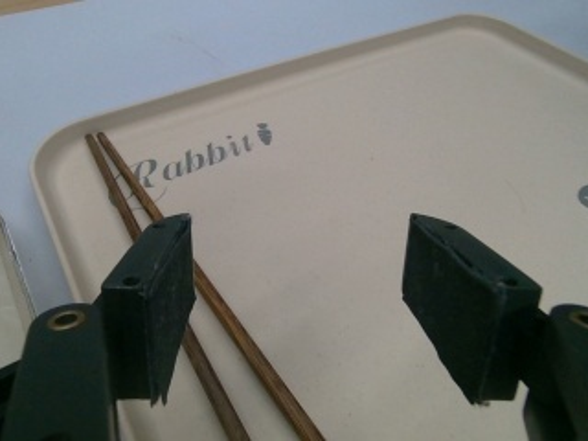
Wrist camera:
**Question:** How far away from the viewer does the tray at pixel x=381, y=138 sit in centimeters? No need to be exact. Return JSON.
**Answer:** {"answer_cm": 25}

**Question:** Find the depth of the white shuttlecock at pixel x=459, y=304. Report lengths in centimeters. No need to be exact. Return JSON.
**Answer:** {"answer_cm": null}

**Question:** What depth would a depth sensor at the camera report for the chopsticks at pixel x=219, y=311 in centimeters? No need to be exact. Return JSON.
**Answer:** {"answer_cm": 16}

